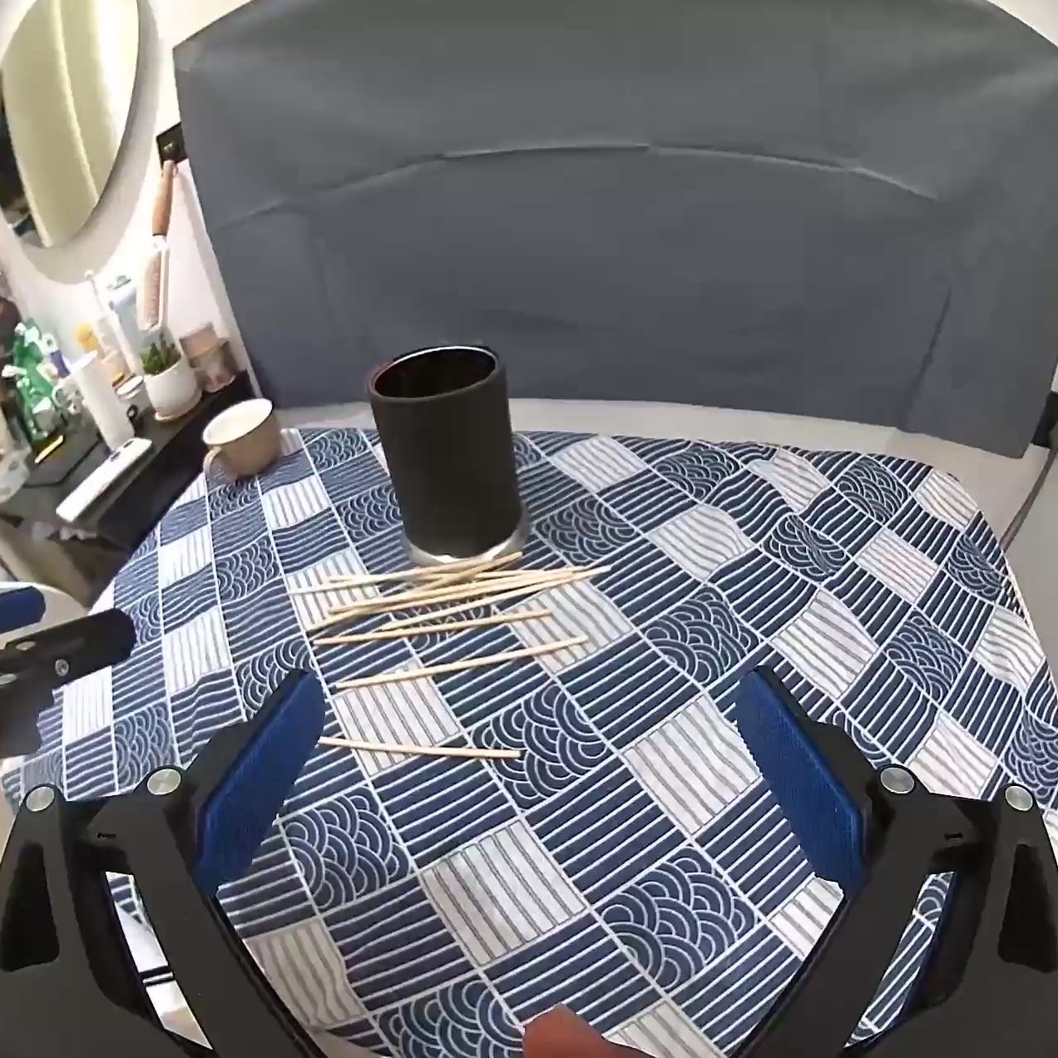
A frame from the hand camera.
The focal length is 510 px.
To make the black cup's bounding box enclose the potted plant as well, do you extend it on the left or right side?
A. right
B. left

B. left

If the black cup shifted slightly left in the frame, would the horizontal distance between the black cup and the potted plant shrink?
A. no
B. yes

B. yes

Is `depth(the black cup) - depth(the beige mug)` positive or negative?
A. positive
B. negative

B. negative

